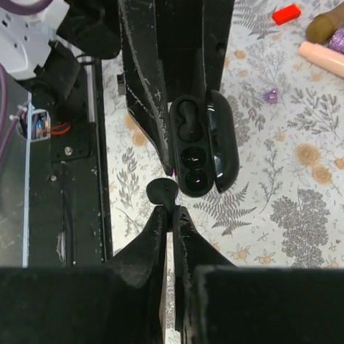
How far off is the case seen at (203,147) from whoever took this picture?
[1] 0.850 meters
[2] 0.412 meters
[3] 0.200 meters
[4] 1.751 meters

[3] 0.200 meters

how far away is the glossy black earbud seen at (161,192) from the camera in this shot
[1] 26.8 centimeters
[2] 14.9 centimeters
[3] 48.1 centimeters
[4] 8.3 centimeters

[2] 14.9 centimeters

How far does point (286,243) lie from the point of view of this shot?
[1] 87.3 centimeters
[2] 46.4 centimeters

[2] 46.4 centimeters

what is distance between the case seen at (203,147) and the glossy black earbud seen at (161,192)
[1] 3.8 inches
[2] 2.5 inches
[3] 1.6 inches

[2] 2.5 inches

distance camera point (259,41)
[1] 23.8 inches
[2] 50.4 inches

[1] 23.8 inches

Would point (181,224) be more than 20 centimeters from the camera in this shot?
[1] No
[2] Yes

[1] No

